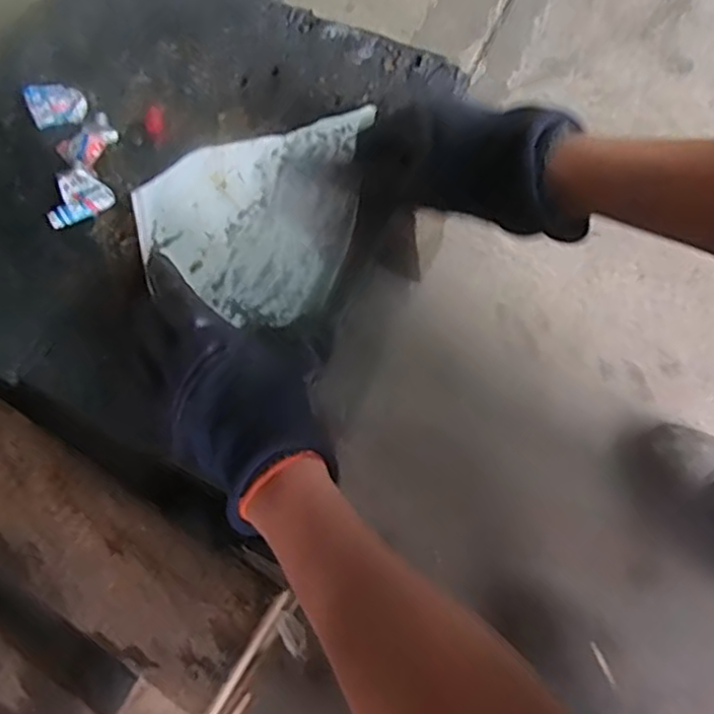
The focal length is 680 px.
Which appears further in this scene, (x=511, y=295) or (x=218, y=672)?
(x=511, y=295)

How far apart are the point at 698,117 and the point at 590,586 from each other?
54.7 centimetres

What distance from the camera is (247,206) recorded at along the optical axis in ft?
1.533

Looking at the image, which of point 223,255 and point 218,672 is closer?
point 223,255

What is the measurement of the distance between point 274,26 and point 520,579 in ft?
1.838

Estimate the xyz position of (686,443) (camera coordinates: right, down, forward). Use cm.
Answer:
(32.3, 8.5, 66.9)

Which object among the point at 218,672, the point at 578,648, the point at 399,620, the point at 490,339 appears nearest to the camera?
the point at 399,620

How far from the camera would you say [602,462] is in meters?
0.702

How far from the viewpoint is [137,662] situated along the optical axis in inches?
22.04

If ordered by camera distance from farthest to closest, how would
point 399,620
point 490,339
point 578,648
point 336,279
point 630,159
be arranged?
point 490,339 > point 578,648 > point 336,279 > point 630,159 > point 399,620

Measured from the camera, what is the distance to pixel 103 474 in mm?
598

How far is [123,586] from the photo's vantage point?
57.4cm

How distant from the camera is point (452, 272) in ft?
2.494

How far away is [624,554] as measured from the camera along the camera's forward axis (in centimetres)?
69.6

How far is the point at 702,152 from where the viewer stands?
313 millimetres

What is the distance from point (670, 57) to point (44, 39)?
2.314 ft

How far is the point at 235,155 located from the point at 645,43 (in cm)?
61.4

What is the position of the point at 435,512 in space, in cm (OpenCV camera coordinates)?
(8.3, 16.4, 71.8)

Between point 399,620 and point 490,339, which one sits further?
point 490,339

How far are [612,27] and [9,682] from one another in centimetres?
95.4

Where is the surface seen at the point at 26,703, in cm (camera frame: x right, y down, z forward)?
(-26.7, 28.1, 55.3)

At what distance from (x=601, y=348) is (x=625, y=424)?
9.6 centimetres

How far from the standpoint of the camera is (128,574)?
577mm
